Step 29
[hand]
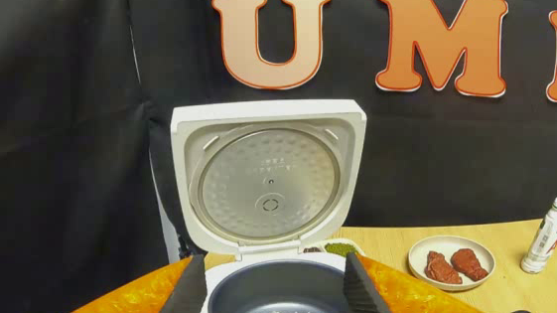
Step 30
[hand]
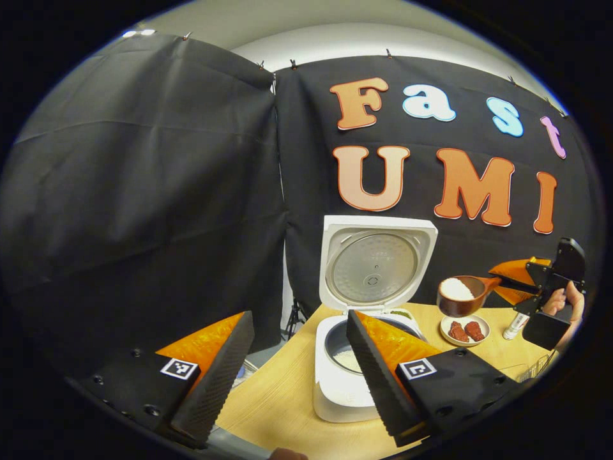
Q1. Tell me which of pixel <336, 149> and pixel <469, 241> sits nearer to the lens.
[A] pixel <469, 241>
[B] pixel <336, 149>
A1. [A] pixel <469, 241>

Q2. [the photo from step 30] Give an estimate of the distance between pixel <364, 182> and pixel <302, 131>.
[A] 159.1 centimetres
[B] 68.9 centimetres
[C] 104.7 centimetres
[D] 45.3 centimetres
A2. [D] 45.3 centimetres

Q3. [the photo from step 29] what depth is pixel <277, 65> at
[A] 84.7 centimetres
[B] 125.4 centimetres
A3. [A] 84.7 centimetres

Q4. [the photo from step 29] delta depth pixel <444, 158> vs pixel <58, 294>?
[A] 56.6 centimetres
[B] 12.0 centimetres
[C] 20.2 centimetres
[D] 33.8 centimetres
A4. [C] 20.2 centimetres

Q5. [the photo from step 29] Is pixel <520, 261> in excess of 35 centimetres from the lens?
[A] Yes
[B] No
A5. [A] Yes

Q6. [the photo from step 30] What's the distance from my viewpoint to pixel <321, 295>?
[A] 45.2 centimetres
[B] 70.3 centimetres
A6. [A] 45.2 centimetres

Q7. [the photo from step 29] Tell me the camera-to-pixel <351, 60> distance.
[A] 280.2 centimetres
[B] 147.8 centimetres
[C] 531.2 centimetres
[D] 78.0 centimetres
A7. [D] 78.0 centimetres

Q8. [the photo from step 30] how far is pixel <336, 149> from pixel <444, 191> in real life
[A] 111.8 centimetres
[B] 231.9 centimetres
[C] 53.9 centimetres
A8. [C] 53.9 centimetres

